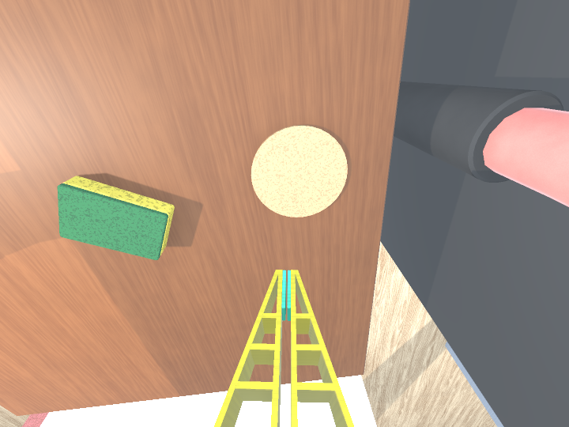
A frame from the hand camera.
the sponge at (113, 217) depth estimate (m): 0.246
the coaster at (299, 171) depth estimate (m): 0.256
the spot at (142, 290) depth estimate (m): 0.336
